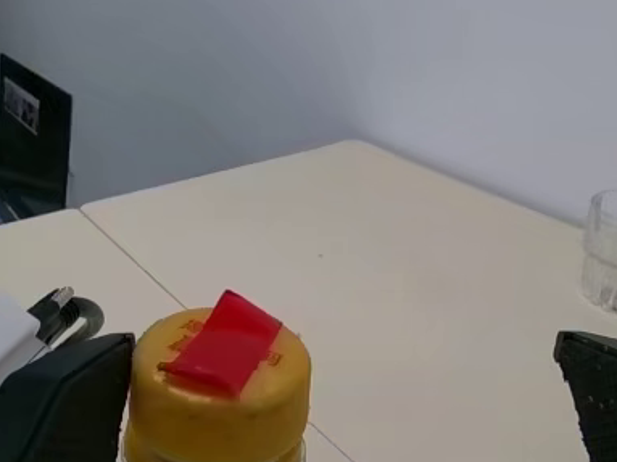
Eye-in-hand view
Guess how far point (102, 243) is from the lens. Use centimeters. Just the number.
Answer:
57.7
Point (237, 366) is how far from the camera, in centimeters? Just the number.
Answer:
9.0
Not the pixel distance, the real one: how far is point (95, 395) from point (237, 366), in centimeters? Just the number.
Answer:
2.1
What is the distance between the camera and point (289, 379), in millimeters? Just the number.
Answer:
90
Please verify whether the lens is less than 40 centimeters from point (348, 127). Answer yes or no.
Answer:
no
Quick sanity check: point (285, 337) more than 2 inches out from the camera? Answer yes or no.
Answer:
yes
